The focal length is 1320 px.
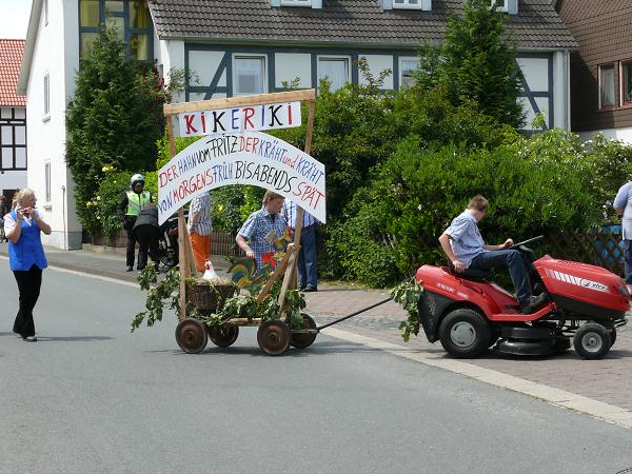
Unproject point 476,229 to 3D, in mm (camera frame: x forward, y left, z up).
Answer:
(12135, -1485, 73)

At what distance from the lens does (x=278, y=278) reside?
12569mm

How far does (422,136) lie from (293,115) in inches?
411

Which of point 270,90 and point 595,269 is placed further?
point 270,90

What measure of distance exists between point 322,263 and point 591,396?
1209 centimetres

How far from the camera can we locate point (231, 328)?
1268 cm

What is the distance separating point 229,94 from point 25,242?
24796 millimetres

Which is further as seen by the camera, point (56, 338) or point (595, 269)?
point (56, 338)

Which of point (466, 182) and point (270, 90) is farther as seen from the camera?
point (270, 90)

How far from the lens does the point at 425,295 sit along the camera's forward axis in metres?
11.9

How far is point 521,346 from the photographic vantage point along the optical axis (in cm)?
1161

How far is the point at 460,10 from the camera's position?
41154mm

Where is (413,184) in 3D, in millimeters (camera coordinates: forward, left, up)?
(18544, -1375, 736)

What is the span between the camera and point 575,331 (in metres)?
11.8

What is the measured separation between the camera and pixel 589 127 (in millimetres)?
42277

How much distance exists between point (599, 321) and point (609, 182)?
59.9ft

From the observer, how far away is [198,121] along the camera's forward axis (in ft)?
40.8

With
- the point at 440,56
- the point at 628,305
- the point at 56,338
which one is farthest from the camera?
the point at 440,56

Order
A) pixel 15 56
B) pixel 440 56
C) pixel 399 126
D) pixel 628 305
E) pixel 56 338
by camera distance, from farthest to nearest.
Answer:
pixel 15 56 > pixel 440 56 > pixel 399 126 > pixel 56 338 > pixel 628 305

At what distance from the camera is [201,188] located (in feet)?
41.2

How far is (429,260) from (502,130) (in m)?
13.2

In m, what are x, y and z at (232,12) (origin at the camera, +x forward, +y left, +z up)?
(38.17, 2.43, 6.52)

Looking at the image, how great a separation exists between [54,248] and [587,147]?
56.0 feet
